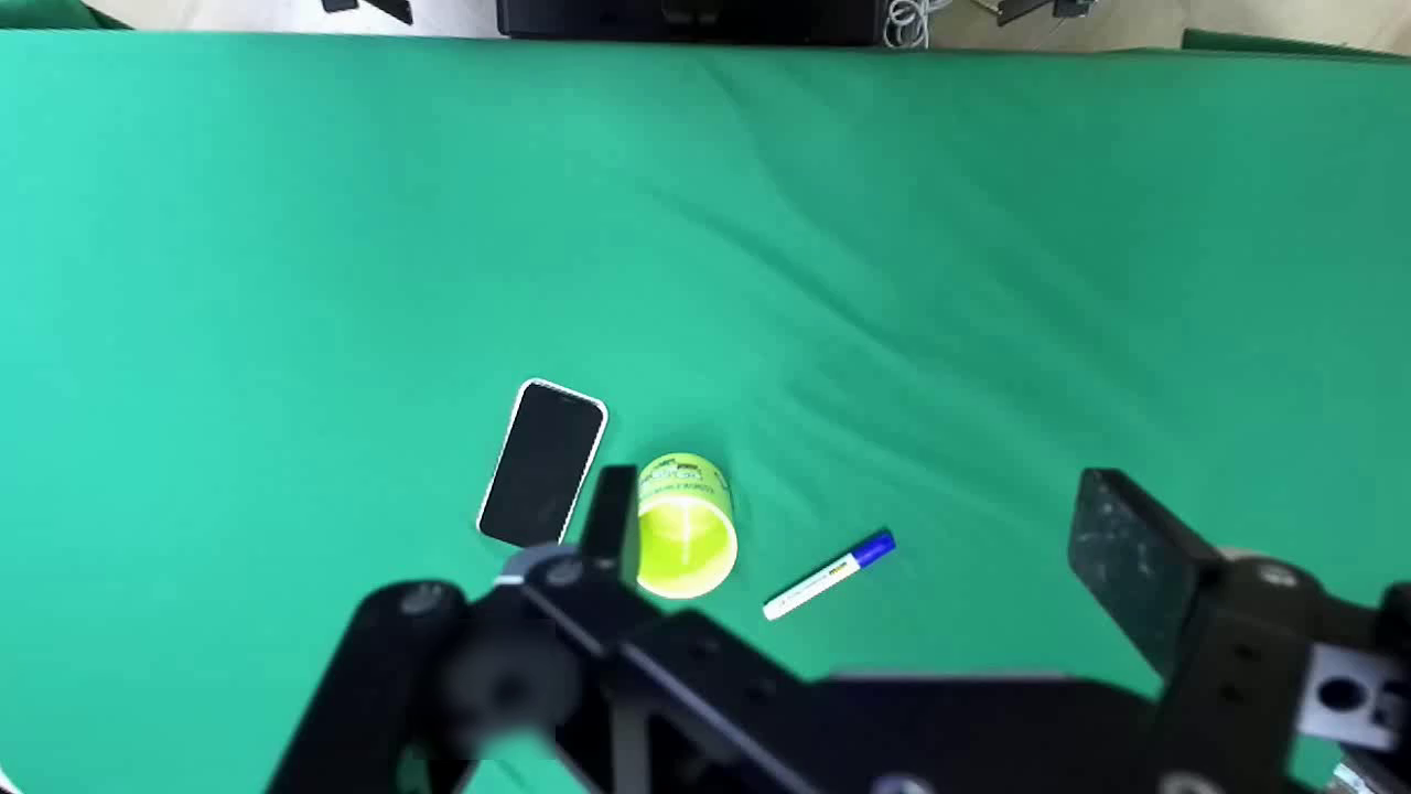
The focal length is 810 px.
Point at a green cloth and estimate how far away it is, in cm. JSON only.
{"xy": [992, 277], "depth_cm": 65.7}
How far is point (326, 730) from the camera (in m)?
0.085
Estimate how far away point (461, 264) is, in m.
0.641
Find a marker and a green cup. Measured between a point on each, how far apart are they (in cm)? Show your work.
Marker: at (821, 580), depth ≈ 72.1 cm
Green cup: at (689, 546), depth ≈ 65.6 cm
Offset in the image plane ≈ 12.4 cm
Depth offset = 72.1 − 65.6 = 6.5 cm
Total distance = √(offset in the image plane² + depth offset²) = √(12.4² + 6.5²) = 14.0 cm
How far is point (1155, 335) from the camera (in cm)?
67.5
